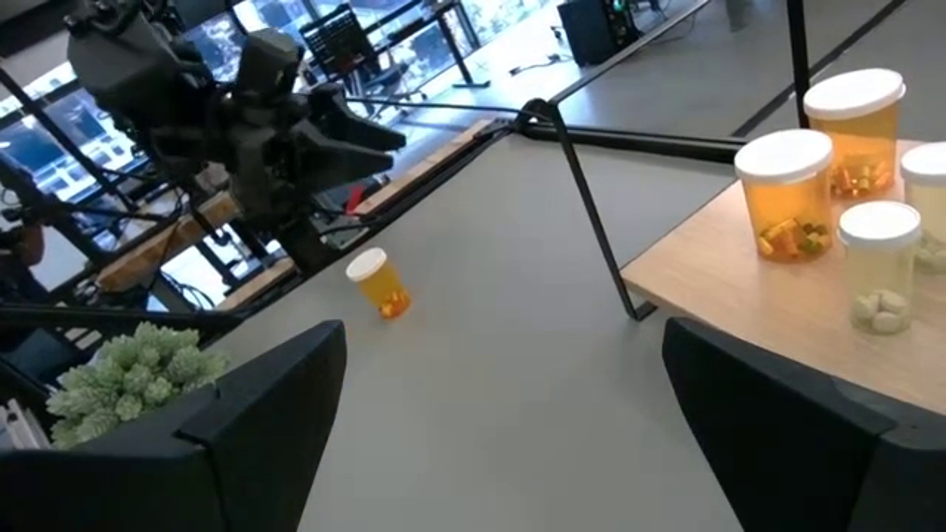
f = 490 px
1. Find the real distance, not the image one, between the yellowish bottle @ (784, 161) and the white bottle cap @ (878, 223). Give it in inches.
2.6
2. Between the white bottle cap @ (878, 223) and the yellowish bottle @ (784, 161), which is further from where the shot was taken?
yellowish bottle
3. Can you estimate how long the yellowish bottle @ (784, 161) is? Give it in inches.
3.0
